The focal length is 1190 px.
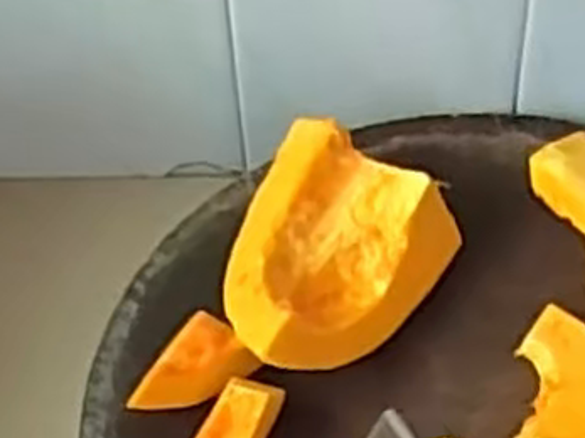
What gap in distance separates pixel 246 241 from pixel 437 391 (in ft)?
0.363

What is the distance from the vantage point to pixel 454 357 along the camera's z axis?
0.543 metres

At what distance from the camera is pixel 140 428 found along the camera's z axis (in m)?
0.525

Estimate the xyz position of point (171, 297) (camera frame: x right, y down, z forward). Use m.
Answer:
(-0.058, 0.038, 0.572)

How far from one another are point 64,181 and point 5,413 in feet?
0.490

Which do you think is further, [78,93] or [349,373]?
[78,93]

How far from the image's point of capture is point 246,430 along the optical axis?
50.1 centimetres

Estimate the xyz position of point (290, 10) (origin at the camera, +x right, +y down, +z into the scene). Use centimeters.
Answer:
(-0.1, -10.4, 59.7)

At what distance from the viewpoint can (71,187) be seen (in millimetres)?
692

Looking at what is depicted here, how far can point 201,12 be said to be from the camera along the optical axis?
0.595m

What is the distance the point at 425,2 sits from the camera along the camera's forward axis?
1.937ft

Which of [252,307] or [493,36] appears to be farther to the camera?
[493,36]

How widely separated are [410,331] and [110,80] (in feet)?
0.708

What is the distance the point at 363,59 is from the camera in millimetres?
621

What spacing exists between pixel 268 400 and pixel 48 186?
247 millimetres

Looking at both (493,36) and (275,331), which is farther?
(493,36)

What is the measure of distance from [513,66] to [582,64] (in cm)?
3.5

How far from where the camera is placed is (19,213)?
681mm

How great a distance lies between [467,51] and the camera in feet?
2.012

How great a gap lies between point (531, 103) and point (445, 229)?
112 millimetres

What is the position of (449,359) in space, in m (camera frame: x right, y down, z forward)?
(0.072, 0.065, 0.542)
